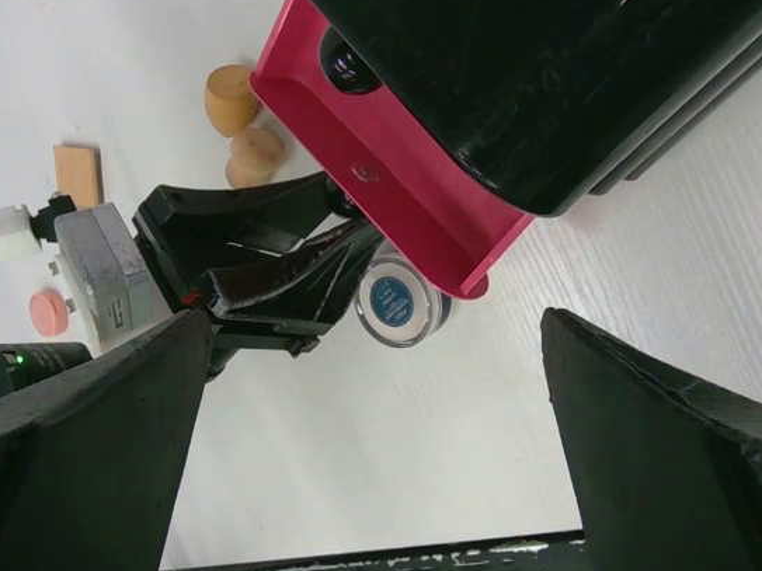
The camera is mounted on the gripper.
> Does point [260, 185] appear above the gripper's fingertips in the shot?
Yes.
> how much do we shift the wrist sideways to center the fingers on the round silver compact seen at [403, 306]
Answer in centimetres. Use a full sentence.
To be in line with the round silver compact seen at [403, 306], the fingertips should slide 1.9 centimetres to the right.
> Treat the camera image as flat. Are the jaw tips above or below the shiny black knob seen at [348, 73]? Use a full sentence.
The jaw tips appear below the shiny black knob seen at [348, 73] in the camera image.
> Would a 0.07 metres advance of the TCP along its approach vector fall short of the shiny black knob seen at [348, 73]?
yes
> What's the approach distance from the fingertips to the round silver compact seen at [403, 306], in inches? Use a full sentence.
For the fingertips to be even with the round silver compact seen at [403, 306], the arm must advance 5.7 inches.
